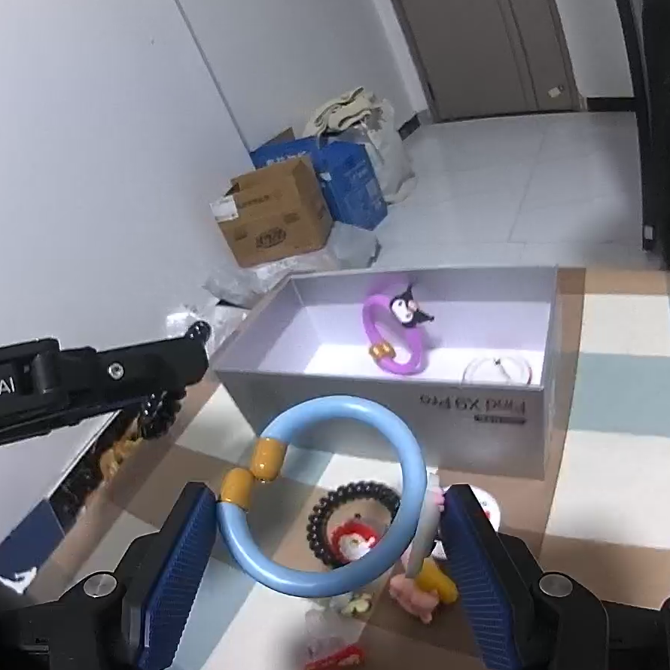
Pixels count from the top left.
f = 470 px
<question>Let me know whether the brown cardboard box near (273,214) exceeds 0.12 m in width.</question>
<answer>Yes.</answer>
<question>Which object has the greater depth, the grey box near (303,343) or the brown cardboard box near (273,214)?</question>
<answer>brown cardboard box</answer>
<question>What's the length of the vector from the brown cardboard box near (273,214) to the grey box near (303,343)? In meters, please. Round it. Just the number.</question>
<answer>0.90</answer>
